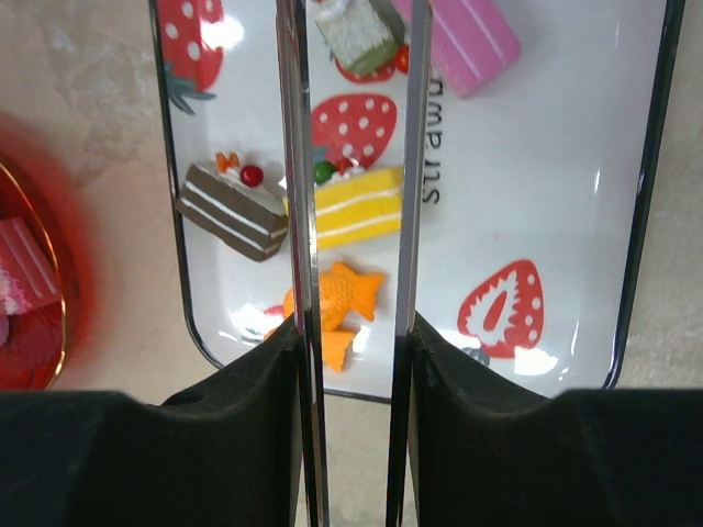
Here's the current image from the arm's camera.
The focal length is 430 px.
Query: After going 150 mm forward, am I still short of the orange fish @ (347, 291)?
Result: nope
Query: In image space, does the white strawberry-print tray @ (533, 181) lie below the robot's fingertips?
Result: Nope.
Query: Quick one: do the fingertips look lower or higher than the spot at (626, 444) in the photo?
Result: Higher.
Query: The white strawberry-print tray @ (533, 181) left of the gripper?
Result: nope
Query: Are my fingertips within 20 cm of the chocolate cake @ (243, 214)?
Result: yep
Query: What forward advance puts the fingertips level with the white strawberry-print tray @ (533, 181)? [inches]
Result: About 3.6 in.
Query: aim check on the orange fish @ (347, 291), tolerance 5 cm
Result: nope
